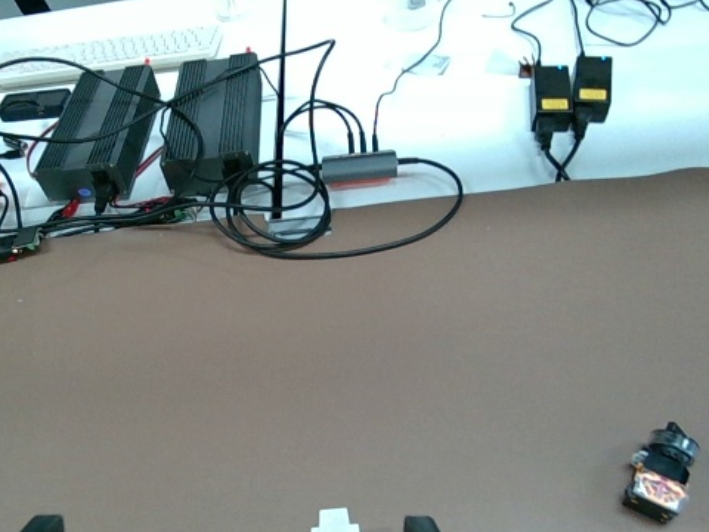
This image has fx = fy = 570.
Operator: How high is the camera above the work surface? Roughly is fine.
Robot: The camera is at 487mm.
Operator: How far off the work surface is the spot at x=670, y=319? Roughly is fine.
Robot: Its height is 0mm.
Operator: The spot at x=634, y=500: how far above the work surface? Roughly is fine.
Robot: It's 16mm up.
